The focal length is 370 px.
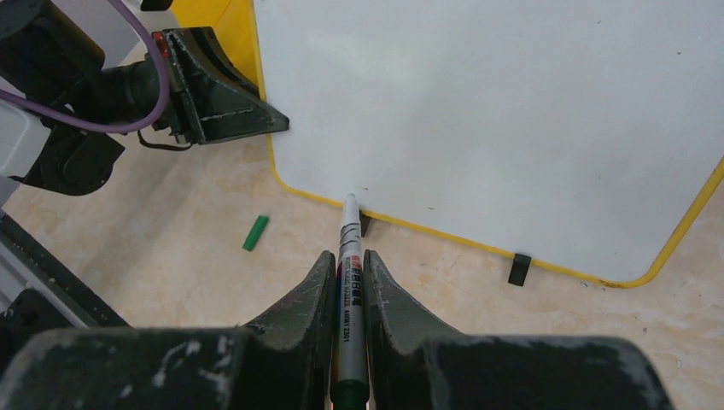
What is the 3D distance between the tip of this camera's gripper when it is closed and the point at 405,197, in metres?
0.196

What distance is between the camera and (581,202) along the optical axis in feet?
0.863

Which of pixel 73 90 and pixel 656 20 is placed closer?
pixel 656 20

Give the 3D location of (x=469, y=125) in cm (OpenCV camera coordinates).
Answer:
(7.9, -6.0, 27.3)

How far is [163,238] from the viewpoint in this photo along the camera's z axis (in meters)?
0.447

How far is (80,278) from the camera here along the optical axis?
0.456 m

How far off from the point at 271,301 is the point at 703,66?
1.242 ft

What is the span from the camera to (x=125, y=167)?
0.504m

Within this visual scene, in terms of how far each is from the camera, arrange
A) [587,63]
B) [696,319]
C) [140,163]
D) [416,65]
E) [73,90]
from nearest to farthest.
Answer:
[587,63], [416,65], [696,319], [73,90], [140,163]

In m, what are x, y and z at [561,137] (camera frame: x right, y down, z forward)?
(0.134, -0.047, 0.246)

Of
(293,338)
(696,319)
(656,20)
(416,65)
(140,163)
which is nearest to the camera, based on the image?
(293,338)

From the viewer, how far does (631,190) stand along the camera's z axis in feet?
0.797

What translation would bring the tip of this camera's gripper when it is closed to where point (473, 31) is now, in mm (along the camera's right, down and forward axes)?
(76, -134, 88)

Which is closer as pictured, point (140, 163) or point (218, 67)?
point (218, 67)

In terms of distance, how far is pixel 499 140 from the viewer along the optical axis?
0.267m

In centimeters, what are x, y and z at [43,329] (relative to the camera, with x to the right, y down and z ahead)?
(-36.3, 13.9, 41.6)

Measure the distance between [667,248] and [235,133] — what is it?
1.182 ft

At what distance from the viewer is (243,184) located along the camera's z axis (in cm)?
44.6

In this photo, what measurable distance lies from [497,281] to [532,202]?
9.3 centimetres

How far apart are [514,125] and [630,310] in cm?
19.4

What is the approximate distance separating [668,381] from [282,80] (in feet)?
1.317

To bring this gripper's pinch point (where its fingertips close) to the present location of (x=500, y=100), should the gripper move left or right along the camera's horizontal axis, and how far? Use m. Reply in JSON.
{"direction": "right", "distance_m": 0.099}

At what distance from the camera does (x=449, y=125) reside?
27.9 centimetres

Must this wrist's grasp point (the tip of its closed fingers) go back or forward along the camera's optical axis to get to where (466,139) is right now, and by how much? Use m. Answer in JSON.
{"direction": "forward", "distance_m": 0.131}

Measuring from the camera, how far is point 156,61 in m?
0.299

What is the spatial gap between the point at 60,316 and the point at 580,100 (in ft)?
1.873

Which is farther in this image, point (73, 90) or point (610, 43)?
point (73, 90)
